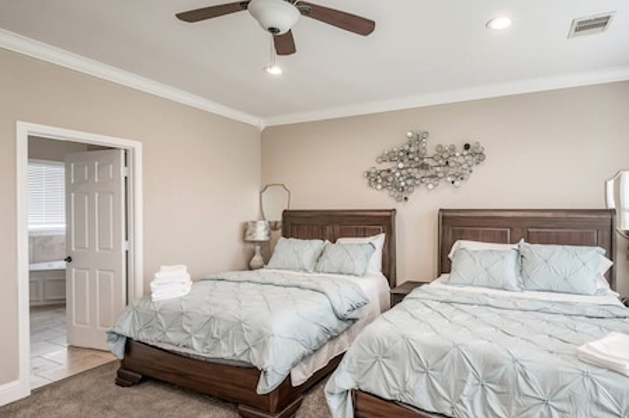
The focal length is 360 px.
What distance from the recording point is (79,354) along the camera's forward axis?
3.87 meters

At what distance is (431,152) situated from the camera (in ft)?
12.7

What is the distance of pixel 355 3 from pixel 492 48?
1.23m

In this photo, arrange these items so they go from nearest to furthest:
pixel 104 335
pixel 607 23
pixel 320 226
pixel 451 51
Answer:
pixel 607 23
pixel 451 51
pixel 104 335
pixel 320 226

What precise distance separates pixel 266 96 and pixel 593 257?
357cm

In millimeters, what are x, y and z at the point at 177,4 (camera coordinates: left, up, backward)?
(819, 1264, -2400)

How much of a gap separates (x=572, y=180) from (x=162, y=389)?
3994mm

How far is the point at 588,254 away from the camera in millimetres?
2650

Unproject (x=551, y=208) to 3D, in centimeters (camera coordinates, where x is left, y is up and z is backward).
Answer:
(-231, 1, -321)

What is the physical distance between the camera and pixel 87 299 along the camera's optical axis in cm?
398

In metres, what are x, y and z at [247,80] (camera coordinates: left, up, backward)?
(0.62, 1.26, -3.69)

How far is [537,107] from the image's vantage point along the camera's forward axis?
3288 millimetres

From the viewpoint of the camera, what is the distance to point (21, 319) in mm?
3009

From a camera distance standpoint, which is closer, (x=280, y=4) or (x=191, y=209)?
(x=280, y=4)

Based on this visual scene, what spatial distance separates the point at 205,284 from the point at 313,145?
2260mm

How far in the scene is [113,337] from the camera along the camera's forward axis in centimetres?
304

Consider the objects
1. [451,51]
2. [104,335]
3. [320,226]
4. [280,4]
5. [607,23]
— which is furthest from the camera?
[320,226]

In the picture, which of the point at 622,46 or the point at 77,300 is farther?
the point at 77,300

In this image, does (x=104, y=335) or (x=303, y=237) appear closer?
(x=104, y=335)

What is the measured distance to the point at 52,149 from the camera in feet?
19.9

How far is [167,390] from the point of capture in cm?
293

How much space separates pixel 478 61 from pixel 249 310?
2.72 meters

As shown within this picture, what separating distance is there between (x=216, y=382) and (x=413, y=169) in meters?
2.79
